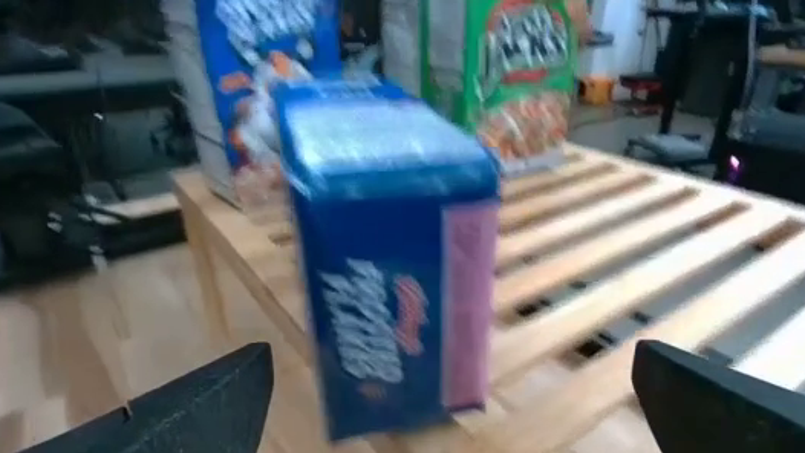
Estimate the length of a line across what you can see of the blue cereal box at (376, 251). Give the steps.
Real size ≈ 4.0 cm
Opposite edges: (302, 264), (496, 232)
Size in the image = √((496 − 302)² + (264 − 232)²) = 197 px
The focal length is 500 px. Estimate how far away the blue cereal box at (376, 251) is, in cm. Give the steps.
Distance from the camera = focal length × real size / size in the image = 500 × 4.0 / 197 = 10.2 cm
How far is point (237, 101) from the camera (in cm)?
23.5
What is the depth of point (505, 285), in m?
0.19
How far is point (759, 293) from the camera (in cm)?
18.7
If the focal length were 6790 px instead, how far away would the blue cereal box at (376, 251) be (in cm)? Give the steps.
Distance from the camera = focal length × real size / size in the image = 6790 × 4.0 / 197 = 137.9 cm
